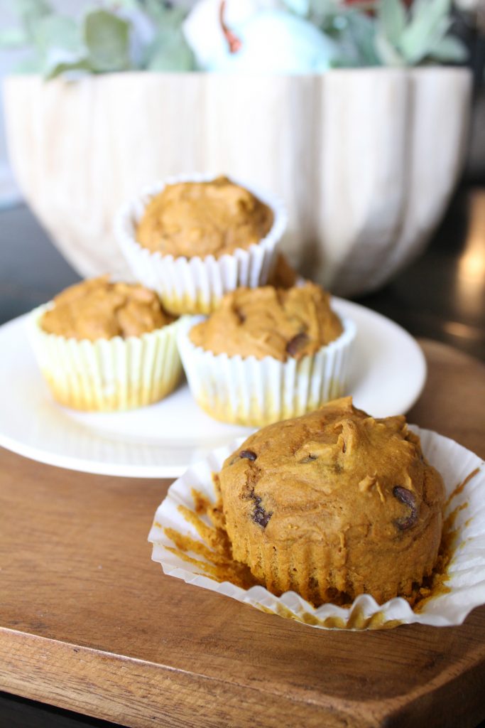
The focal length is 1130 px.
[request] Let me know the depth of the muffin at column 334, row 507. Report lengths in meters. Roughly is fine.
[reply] Approximately 0.33 m
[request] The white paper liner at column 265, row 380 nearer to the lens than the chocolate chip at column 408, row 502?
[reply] No
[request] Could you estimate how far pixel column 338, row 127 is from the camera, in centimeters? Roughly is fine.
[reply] Approximately 56 cm
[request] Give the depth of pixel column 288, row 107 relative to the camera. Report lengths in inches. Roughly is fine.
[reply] Approximately 21 in
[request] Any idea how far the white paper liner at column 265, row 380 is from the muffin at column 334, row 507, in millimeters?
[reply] Approximately 115 mm
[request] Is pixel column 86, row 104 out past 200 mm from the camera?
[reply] Yes
